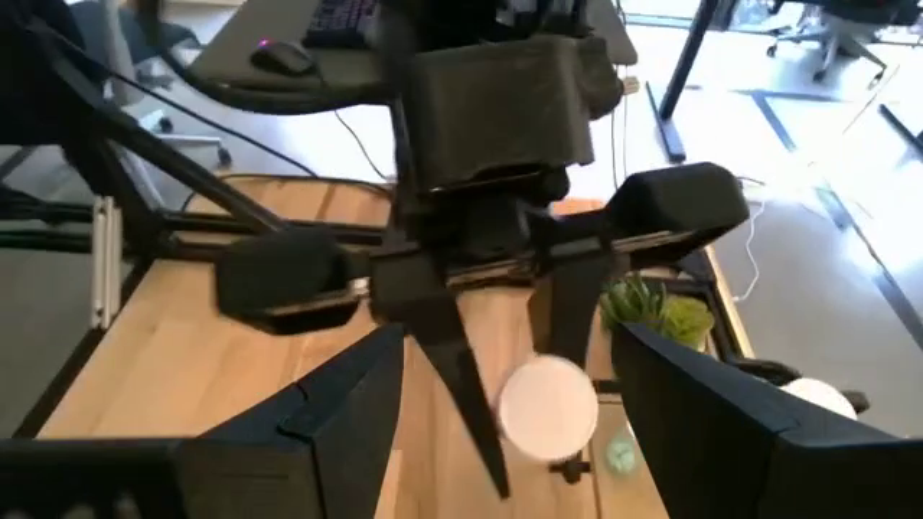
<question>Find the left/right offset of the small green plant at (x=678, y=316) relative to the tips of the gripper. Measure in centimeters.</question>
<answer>Close to 21.1 cm to the right.</answer>
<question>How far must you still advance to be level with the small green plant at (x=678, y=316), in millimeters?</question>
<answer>About 351 mm, forward only.</answer>
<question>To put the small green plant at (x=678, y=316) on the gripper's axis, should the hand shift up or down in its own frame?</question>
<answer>It's down.</answer>
